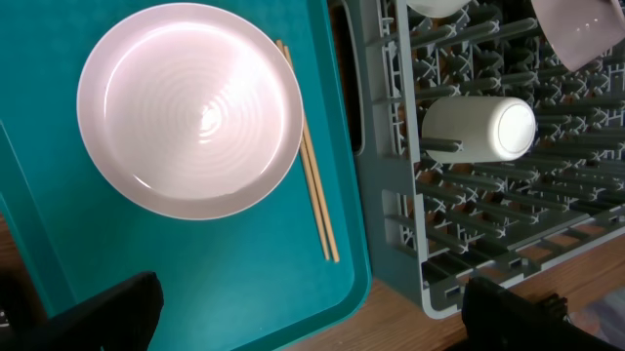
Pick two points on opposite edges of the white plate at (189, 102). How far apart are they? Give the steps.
Physical size ≈ 18.6 cm
Opposite edges: (77, 111), (302, 111)
Size in the image = 302 − 77 = 225 px
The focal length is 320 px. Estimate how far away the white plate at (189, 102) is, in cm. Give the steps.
Distance = focal length × physical size / size in the image = 320 × 18.6 / 225 = 26.5 cm
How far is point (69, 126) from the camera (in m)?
0.261
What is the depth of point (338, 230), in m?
0.366
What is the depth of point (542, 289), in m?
0.524
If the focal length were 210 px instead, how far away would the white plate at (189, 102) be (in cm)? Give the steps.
Distance = focal length × physical size / size in the image = 210 × 18.6 / 225 = 17.4 cm
